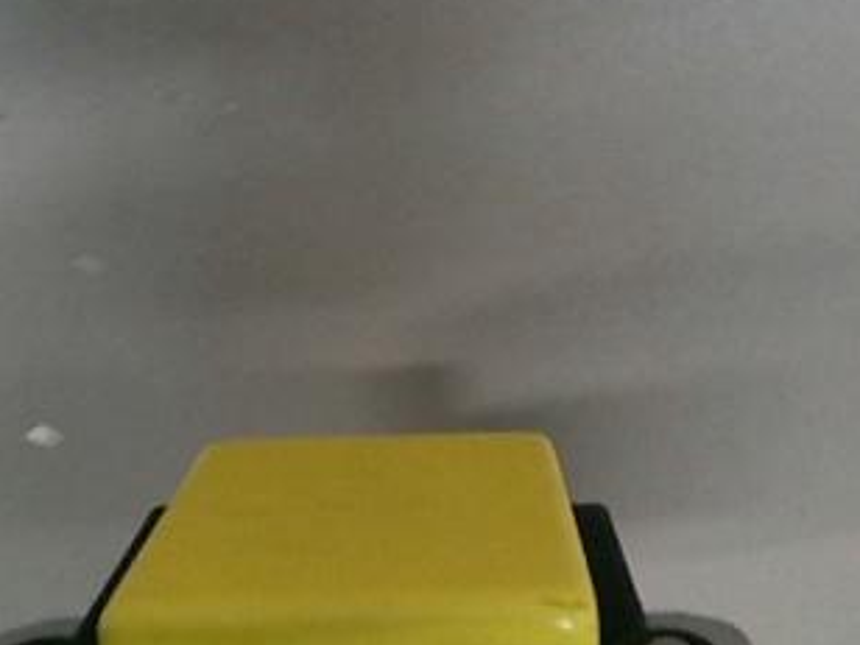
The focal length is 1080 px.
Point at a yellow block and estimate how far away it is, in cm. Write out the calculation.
Position in the image: (347, 635)
Endpoints: (101, 631), (596, 631)
Span in the image = 596 − 101 = 495 px
Real span ≈ 4.8 cm
Distance = focal length × real span ÷ span in the image = 1080 × 4.8 ÷ 495 = 10.5 cm
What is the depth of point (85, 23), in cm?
17.5
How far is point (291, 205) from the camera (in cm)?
18.3
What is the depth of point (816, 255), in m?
0.19
